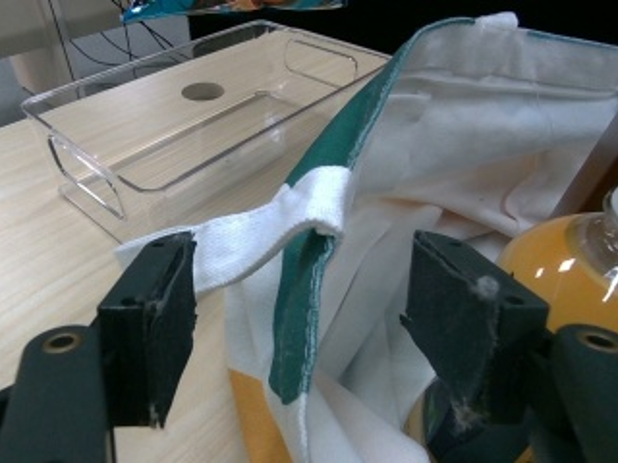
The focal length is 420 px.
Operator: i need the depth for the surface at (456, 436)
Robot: about 15.9 cm
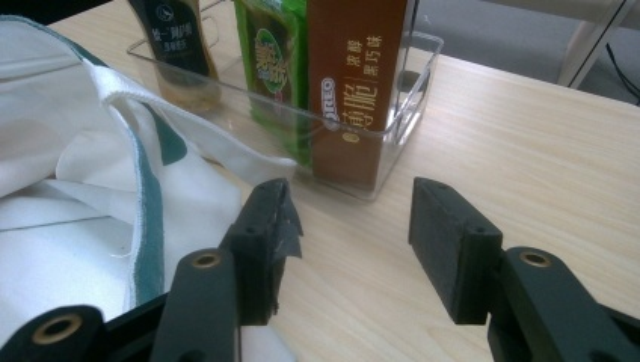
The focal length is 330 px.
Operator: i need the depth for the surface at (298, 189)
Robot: about 28.9 cm
